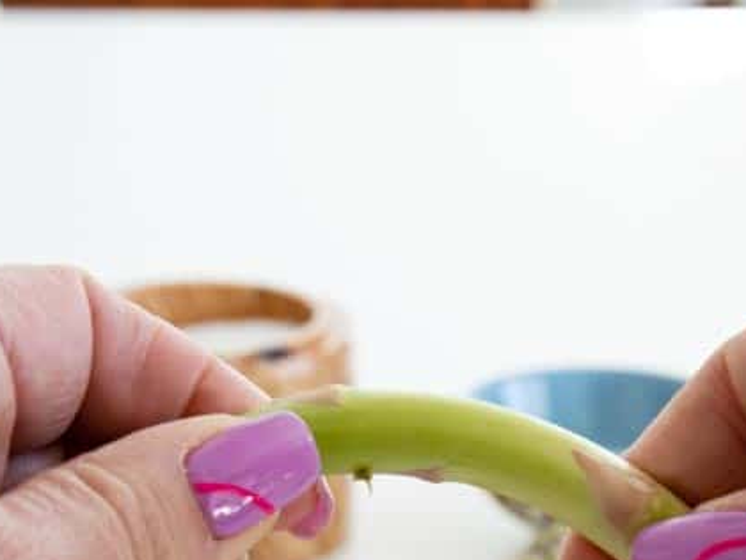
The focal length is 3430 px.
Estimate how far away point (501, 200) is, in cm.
119.4
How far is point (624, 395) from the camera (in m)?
0.924
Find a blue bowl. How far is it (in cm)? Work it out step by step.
Position in the image: (585, 399)
Edge pixels: (469, 393), (666, 404)
Apparent span = √((666 - 469)² + (404 - 393)²) = 197 px
Physical span ≈ 5.3 cm
Distance from the camera = focal length × physical span / apparent span = 3430 × 5.3 / 197 = 92.3 cm
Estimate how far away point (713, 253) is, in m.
1.123
